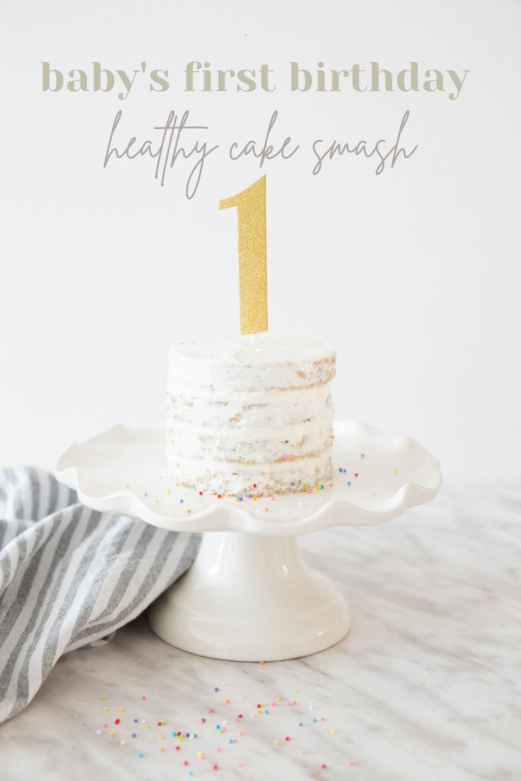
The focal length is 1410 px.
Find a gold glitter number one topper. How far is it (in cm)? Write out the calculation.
Position in the image: (251, 257)
Edges: (250, 185), (255, 332)
Size in the image = sqrt((255 - 250)**2 + (332 - 185)**2) = 147 px
Actual size ~ 9.7 cm
Depth = focal length * actual size / size in the image = 1410 * 9.7 / 147 = 93.0 cm
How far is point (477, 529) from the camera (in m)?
1.135
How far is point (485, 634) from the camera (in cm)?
93.0
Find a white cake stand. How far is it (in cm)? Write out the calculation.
Position in the image: (252, 537)
Edges: (59, 477), (433, 496)
Size in the image = sqrt((433 - 59)**2 + (496 - 477)**2) = 374 px
Actual size ~ 24.5 cm
Depth = focal length * actual size / size in the image = 1410 * 24.5 / 374 = 92.4 cm
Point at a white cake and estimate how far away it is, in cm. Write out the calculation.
Position in the image: (250, 414)
Edges: (166, 430), (330, 399)
Size in the image = sqrt((330 - 166)**2 + (430 - 399)**2) = 167 px
Actual size ~ 10.5 cm
Depth = focal length * actual size / size in the image = 1410 * 10.5 / 167 = 88.7 cm
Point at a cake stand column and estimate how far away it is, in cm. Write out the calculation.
Position in the image: (250, 602)
Edges: (156, 600), (347, 605)
Size in the image = sqrt((347 - 156)**2 + (605 - 600)**2) = 191 px
Actual size ~ 12.5 cm
Depth = focal length * actual size / size in the image = 1410 * 12.5 / 191 = 92.3 cm
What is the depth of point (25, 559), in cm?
93.6
